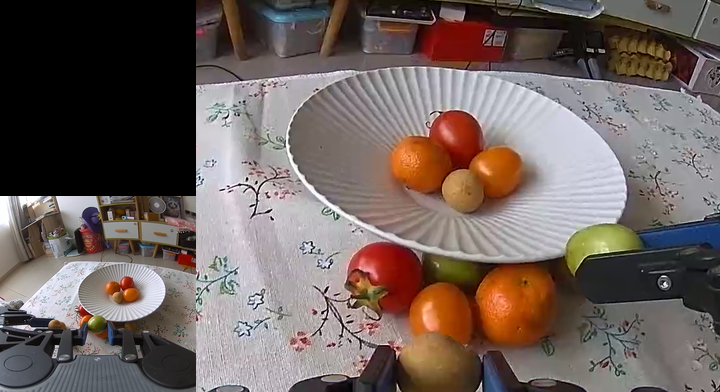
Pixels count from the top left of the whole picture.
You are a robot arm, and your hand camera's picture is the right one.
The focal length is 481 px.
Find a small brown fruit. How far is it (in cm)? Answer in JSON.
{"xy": [462, 190], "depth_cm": 27.7}
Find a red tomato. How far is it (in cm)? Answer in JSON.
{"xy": [456, 136], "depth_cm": 30.0}
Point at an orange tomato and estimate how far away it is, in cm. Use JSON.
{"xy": [495, 171], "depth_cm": 29.2}
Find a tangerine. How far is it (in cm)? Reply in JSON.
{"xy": [420, 163], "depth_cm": 27.8}
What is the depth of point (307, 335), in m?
0.222
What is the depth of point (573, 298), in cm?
26.7
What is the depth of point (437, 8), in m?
1.178
